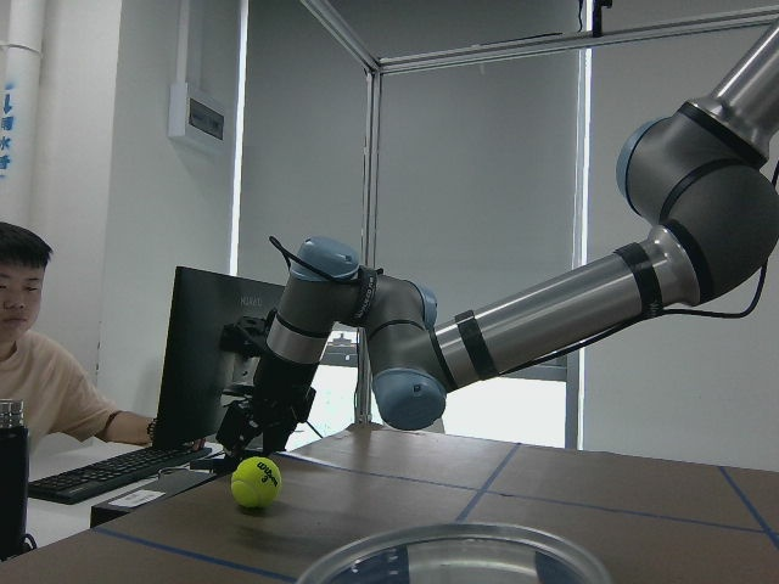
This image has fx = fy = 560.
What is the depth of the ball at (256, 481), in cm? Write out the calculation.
Physical size ~ 6.7 cm
Endpoints: (256, 456), (256, 507)
Apparent size = 507 - 456 = 51 px
Distance = focal length * physical size / apparent size = 560 * 6.7 / 51 = 73.6 cm
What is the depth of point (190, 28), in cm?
251.9
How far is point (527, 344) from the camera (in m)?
0.58
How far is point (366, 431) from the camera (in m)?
1.31
